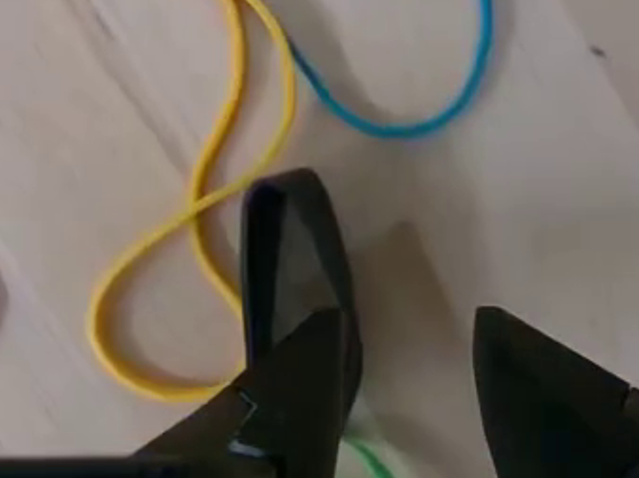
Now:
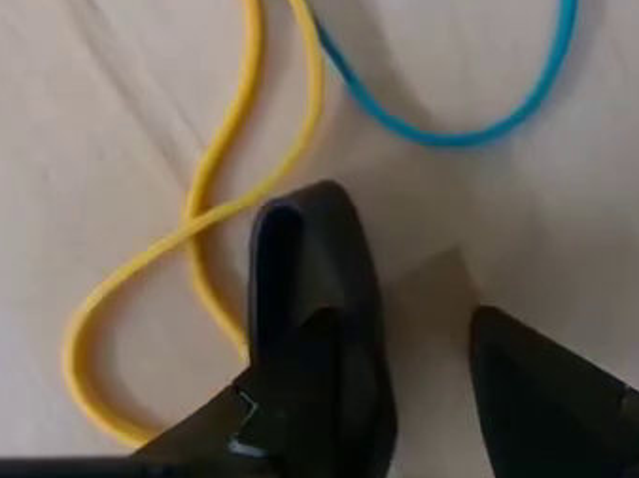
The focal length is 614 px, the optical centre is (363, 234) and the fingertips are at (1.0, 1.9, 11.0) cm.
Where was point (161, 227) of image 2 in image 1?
[167, 211]
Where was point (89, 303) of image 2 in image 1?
[109, 277]
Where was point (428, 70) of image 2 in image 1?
[378, 77]
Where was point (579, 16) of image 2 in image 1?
[495, 32]
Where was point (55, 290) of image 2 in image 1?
[80, 267]
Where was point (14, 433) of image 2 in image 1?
[46, 392]
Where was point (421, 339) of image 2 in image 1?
[387, 298]
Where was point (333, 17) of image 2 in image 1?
[303, 40]
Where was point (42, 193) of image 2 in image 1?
[68, 186]
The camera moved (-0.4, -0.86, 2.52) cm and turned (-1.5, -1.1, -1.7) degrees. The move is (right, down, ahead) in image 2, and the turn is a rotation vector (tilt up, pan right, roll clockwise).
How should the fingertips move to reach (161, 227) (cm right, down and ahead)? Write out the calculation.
In image 1: (167, 211)
Lens distortion: small
With the camera's turn undone = (167, 211) rotated by (1.5, 1.1, 1.7) degrees = (181, 189)
Disparity in y = 189 − 227 = -38 px
Pixels from centre = 189 − 234 = -45 px
Depth = (focal length × move down − pixels from centre × move ahead) / disparity = (614 × (-0.86) − (-45) × 2.52) / (-38) = (-528.04 − (-113.4)) / (-38) = -414.64 / (-38) = 10.9 cm
Right of the camera = (x − centre x) × depth / focal length = (161 − 363) × 10.9 / 614 = -3.6 cm
Down from the camera = (y − centre y) × depth / focal length = (227 − 234) × 10.9 / 614 = -0.1 cm
Offset = (right, down, depth) − fingertips = (-3.6, -0.1, 10.9) − (1.0, 1.9, 11.0) = (-4.6, -2.0, -0.1) cm
Is that point where the fingertips would close? no
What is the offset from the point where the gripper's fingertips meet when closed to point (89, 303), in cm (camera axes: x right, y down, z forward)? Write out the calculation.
In image 1: (109, 277)
Lens distortion: small
With the camera's turn undone = (109, 277) rotated by (1.5, 1.1, 1.7) degrees = (122, 253)
Disparity in y = 253 − 303 = -50 px
Pixels from centre = 253 − 234 = 19 px
Depth = (focal length × move down − pixels from centre × move ahead) / disparity = (614 × (-0.86) − 19 × 2.52) / (-50) = (-528.04 − 47.88) / (-50) = -575.92 / (-50) = 11.5 cm
Right of the camera = (x − centre x) × depth / focal length = (89 − 363) × 11.5 / 614 = -5.1 cm
Down from the camera = (y − centre y) × depth / focal length = (303 − 234) × 11.5 / 614 = 1.3 cm
Offset = (right, down, depth) − fingertips = (-5.1, 1.3, 11.5) − (1.0, 1.9, 11.0) = (-6.1, -0.6, 0.5) cm
Is that point where the fingertips would close? no
